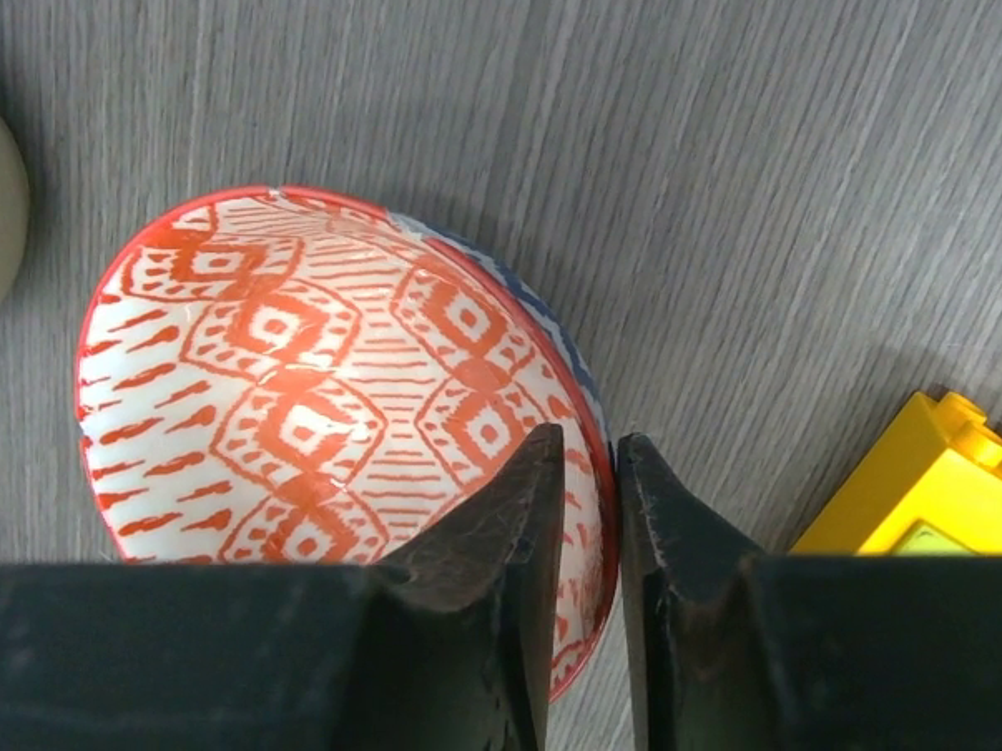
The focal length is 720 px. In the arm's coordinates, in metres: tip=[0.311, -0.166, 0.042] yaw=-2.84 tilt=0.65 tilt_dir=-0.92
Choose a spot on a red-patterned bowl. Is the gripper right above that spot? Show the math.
Red-patterned bowl: pixel (324, 361)
Spot straight below the gripper: (588, 448)
Gap right in the picture ~ -0.061 m
Gap up in the picture ~ 0.014 m
Picture right, in the arm's axes = (cos(yaw), sin(yaw)) = (cos(-2.84), sin(-2.84)) = (-0.955, -0.297)
Picture up, in the arm's axes = (-sin(yaw), cos(yaw)) = (0.297, -0.955)
Move = gap right * picture right + gap up * picture up = -0.061 * (-0.955, -0.297) + 0.014 * (0.297, -0.955) = (0.062, 0.005) m
Goal = tip + move = (0.311, -0.166) + (0.062, 0.005) = (0.373, -0.161) m
Distance to move = sqrt(0.062**2 + 0.005**2) = 0.062 m
Lined up (within 0.02 m)? 0.062 >= 0.02, so no
